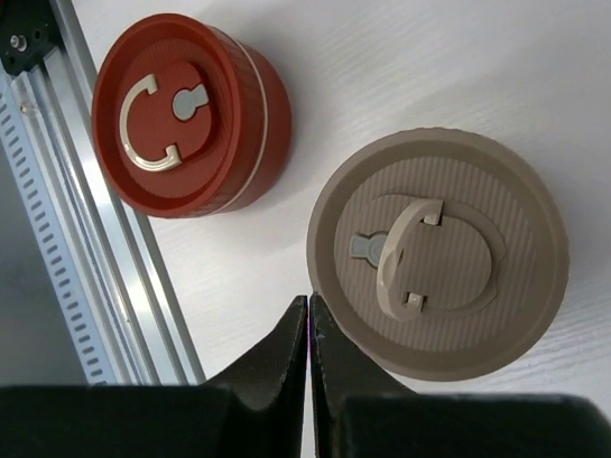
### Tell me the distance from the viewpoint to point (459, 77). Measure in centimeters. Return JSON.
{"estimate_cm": 24}

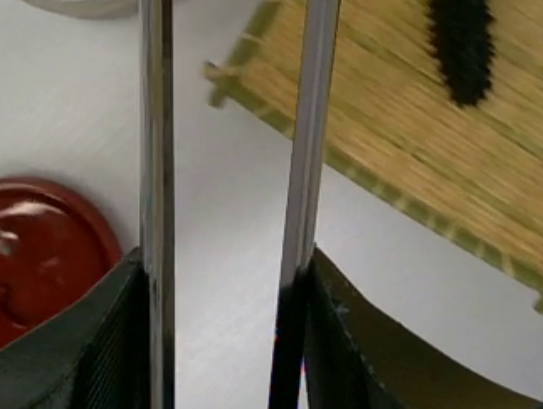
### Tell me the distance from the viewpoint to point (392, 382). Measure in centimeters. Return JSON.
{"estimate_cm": 8}

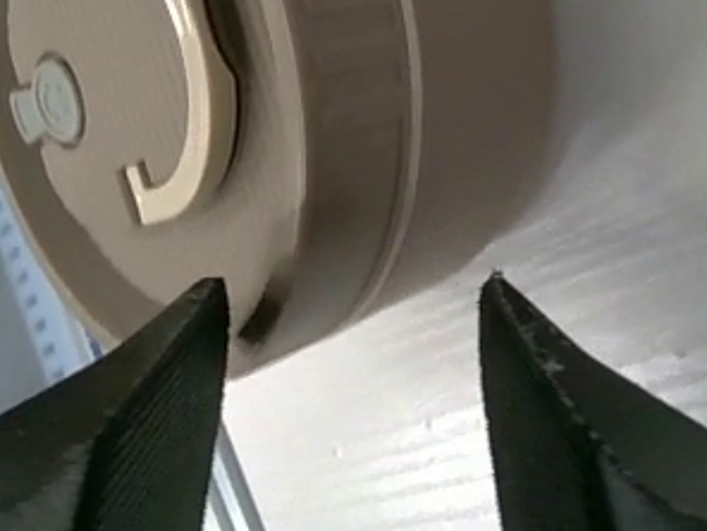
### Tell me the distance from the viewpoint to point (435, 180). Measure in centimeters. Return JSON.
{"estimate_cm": 15}

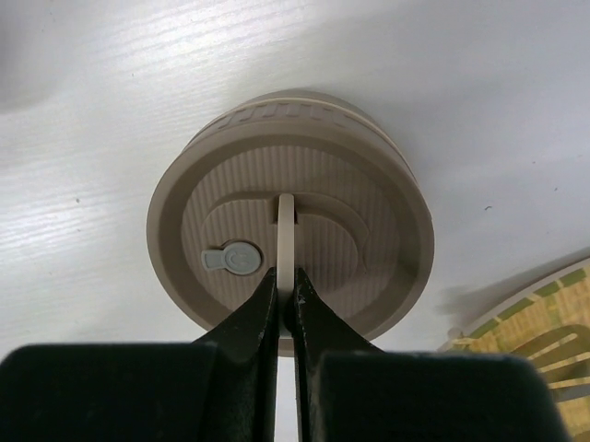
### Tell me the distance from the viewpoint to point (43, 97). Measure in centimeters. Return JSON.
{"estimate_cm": 19}

